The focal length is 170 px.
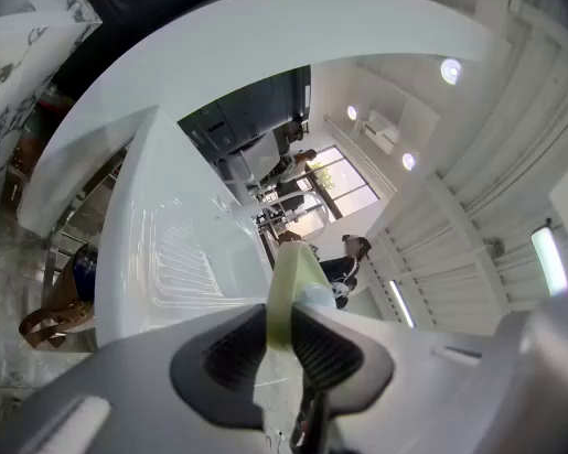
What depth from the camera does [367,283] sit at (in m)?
4.853

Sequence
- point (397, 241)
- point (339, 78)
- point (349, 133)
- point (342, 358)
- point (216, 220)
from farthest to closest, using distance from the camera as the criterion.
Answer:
point (349, 133) → point (339, 78) → point (397, 241) → point (216, 220) → point (342, 358)

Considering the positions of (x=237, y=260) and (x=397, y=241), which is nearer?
(x=237, y=260)

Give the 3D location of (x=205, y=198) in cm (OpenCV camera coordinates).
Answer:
(-22.9, -8.3, 45.4)

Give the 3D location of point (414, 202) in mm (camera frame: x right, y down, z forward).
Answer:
(2168, -408, 2394)

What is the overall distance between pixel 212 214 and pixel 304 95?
0.679 meters

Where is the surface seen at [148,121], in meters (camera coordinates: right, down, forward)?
(-0.274, -0.218, 0.244)

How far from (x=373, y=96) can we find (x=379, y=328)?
275.59 inches

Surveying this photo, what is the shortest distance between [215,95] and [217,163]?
0.992 m

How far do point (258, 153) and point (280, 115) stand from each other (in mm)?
565

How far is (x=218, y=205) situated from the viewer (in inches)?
20.11

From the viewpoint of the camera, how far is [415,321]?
3.204m

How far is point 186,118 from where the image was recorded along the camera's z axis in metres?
0.555

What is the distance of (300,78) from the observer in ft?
1.916

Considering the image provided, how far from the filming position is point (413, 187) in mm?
2180

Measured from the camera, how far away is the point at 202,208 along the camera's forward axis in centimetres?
46.6

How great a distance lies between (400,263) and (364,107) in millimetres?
5494

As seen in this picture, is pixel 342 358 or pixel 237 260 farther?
pixel 237 260

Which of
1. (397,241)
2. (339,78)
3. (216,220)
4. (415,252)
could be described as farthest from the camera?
(339,78)

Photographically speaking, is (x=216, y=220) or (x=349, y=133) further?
(x=349, y=133)

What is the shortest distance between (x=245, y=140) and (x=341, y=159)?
21.953 ft

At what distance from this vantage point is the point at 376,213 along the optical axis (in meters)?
5.445

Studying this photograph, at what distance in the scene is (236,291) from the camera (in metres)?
0.685
